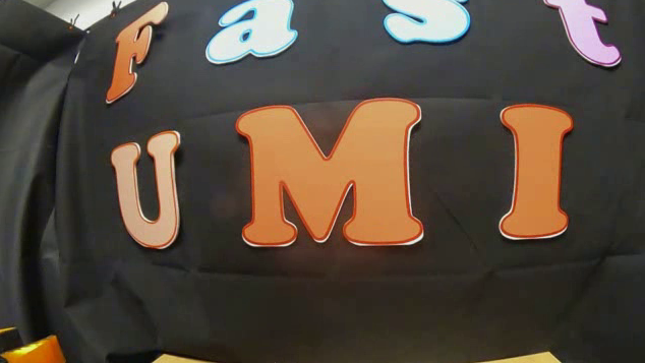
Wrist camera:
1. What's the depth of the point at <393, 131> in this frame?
57.1 centimeters
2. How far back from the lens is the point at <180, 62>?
64.1 centimeters
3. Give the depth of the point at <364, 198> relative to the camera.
58.7 centimeters
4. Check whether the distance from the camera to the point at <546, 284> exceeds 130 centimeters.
no
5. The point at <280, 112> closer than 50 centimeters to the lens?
no
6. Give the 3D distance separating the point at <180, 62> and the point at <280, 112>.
29.4 centimeters
